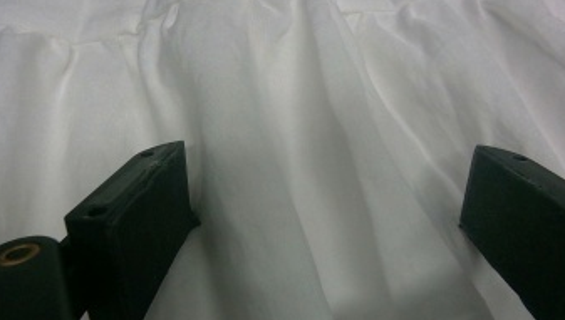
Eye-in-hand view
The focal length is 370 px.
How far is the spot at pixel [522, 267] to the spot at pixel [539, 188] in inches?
0.7
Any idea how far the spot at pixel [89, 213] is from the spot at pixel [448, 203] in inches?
3.9
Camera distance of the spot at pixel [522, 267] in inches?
3.1
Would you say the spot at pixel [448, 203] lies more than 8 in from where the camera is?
no
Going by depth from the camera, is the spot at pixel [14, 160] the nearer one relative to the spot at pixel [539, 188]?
no
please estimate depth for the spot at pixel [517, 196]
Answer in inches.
3.1
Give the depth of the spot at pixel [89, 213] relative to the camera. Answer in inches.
2.7
